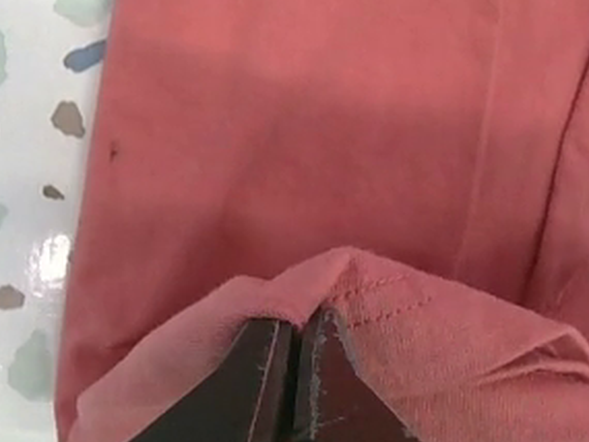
Quick one: the surface at (435, 403) or the surface at (226, 102), which is farther out from the camera? surface at (226, 102)
Any idea how far the surface at (435, 403) is from the surface at (15, 160)? Report lengths in cm. 13.7
Where along the depth axis is the surface at (379, 87), counting from the camera? Report lengths in cm. 25.3
Given 10 cm, is the surface at (180, 67) nearer the camera than that? (yes/no) No
Distance of the surface at (174, 277) from the lens? Report lengths in cm. 24.0
What's the depth to the surface at (232, 139)? Report lengths in cm. 24.0
